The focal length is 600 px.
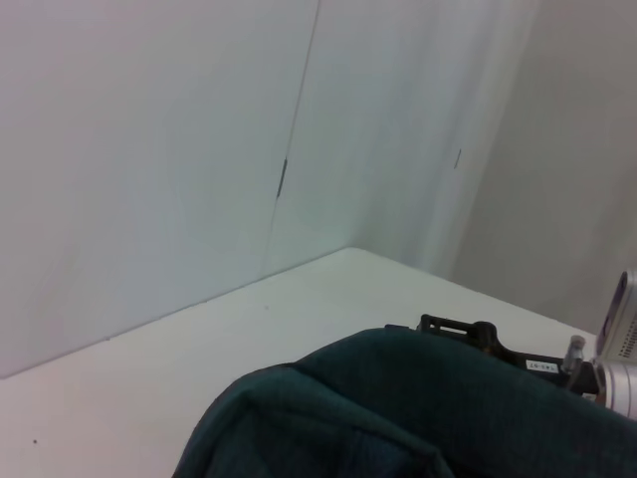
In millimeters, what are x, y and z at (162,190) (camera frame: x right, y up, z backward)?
(-123, 42, -501)

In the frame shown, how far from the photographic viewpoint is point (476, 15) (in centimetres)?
108.8

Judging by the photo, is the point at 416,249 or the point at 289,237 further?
the point at 416,249

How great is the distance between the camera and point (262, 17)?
21.14 inches

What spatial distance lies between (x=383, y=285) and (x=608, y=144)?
956 millimetres

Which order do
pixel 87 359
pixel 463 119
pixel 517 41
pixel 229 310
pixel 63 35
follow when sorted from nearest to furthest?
pixel 63 35, pixel 87 359, pixel 229 310, pixel 463 119, pixel 517 41

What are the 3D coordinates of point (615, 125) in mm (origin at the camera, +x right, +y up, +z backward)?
(744, 285, -1501)

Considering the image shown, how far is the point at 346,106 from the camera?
750 mm

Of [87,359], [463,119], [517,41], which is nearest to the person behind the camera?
[87,359]

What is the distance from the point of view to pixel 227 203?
1.943ft

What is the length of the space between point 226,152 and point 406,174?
55.0 centimetres

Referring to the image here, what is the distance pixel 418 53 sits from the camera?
903mm

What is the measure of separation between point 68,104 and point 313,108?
13.00 inches

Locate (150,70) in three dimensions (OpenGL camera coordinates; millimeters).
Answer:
(-117, 125, -443)

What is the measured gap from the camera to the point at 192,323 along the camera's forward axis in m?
0.596

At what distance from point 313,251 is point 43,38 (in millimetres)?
499

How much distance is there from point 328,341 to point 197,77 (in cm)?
30.0

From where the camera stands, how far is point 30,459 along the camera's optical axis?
37.0cm

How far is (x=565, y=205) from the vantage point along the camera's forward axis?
61.89 inches

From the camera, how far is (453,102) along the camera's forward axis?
1.150 meters

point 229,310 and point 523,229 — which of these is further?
point 523,229

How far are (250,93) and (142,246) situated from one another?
0.569 ft

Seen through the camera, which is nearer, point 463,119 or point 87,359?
point 87,359
